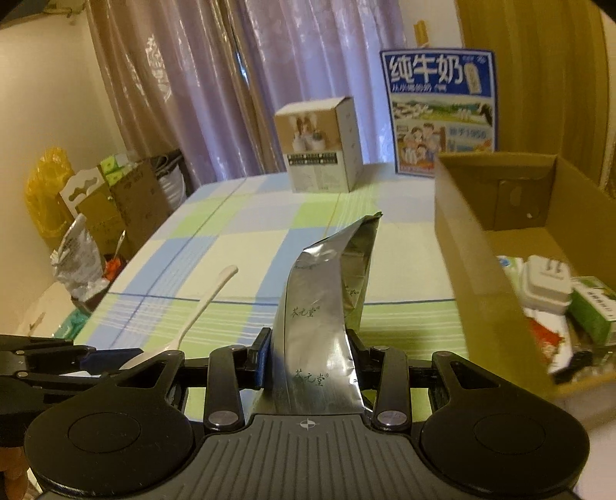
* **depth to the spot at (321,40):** 107 cm
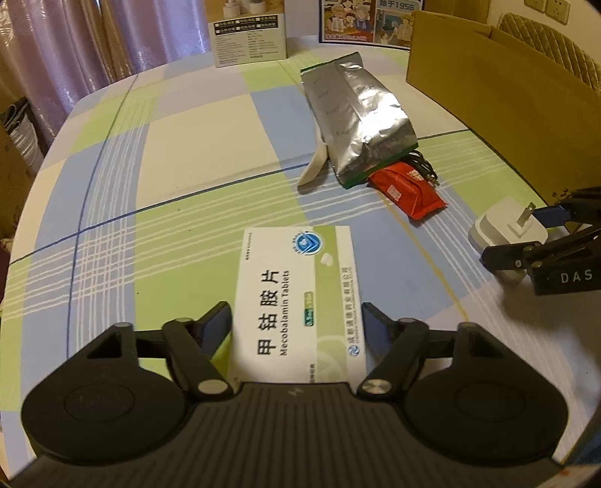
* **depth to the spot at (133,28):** 82 cm
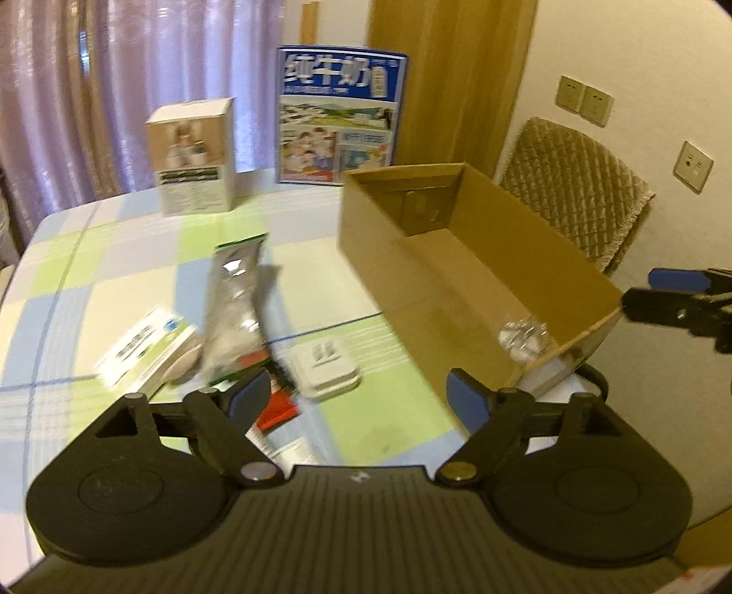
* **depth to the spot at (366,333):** 40 cm
